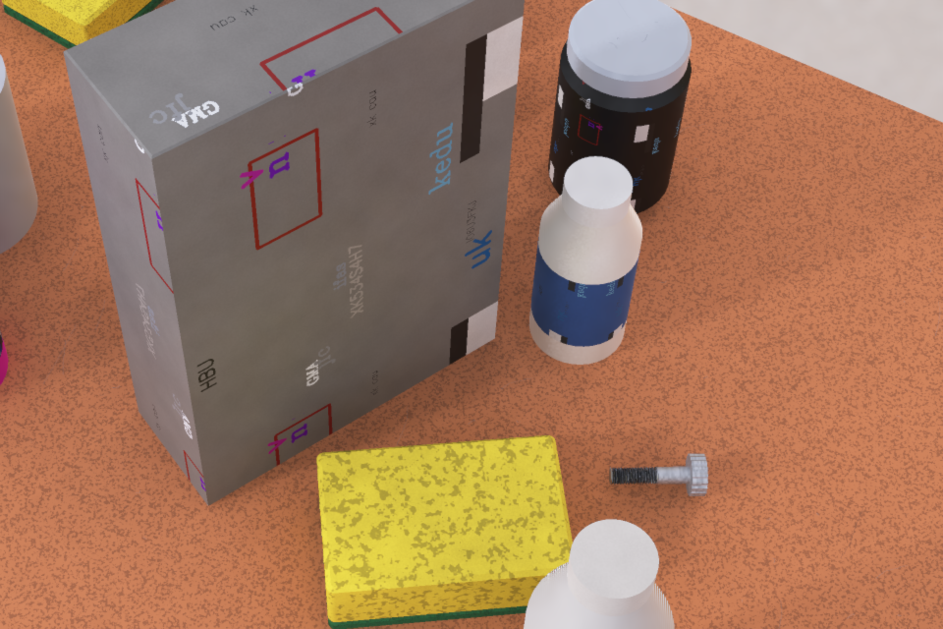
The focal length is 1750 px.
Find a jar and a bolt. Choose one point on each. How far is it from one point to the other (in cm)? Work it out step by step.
Jar: pixel (622, 92), depth ≈ 80.9 cm
Bolt: pixel (667, 475), depth ≈ 78.2 cm
Difference across the image ≈ 17.5 cm
Depth difference = 80.9 − 78.2 = 2.7 cm
Distance = √(difference across the image² + depth difference²) = √(17.5² + 2.7²) = 17.7 cm
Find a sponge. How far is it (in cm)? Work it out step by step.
Location: (440, 530)
Edge pixels: (323, 541), (567, 522)
Size in pixels = √((567 − 323)² + (541 − 522)²) = 245 px
Actual size ≈ 10.3 cm
Depth = focal length × actual size / size in pixels = 1750 × 10.3 / 245 = 73.6 cm
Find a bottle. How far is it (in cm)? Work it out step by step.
Location: (585, 263)
Edge pixels: (536, 252), (636, 268)
Size in pixels = √((636 − 536)² + (268 − 252)²) = 101 px
Actual size ≈ 4.5 cm
Depth = focal length × actual size / size in pixels = 1750 × 4.5 / 101 = 78.0 cm
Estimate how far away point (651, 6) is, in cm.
82.9
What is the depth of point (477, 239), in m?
0.762
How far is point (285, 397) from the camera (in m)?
0.753
